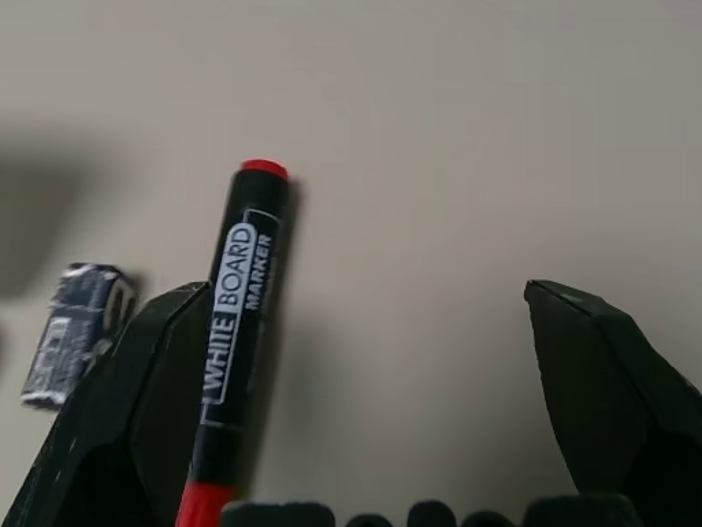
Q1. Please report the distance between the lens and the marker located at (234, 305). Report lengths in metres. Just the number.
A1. 0.143

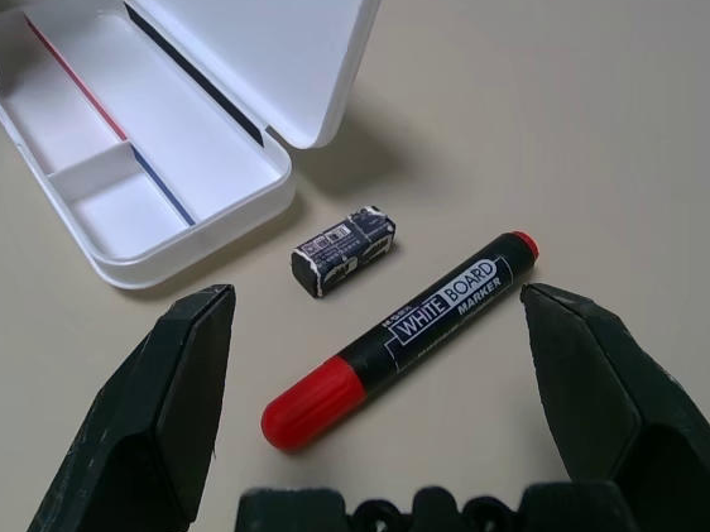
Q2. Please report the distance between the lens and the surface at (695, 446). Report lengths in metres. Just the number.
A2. 0.070

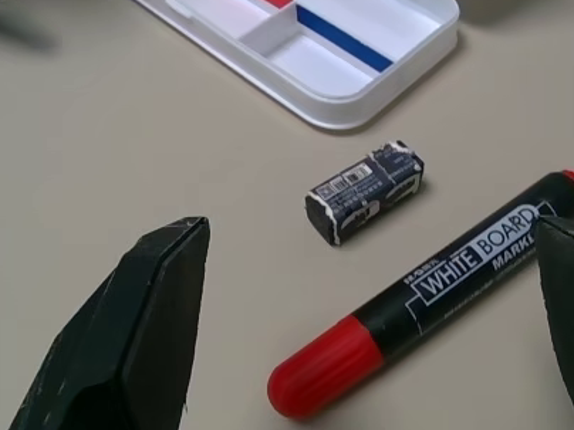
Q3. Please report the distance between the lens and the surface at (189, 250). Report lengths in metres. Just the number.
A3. 0.107

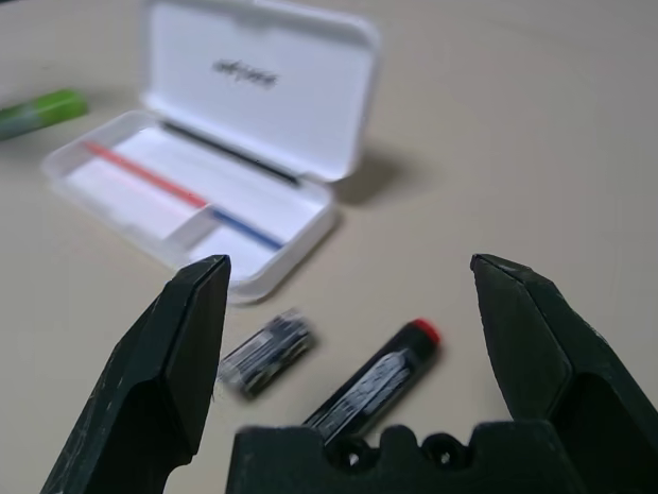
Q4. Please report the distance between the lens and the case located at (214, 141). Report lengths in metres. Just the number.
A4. 0.292

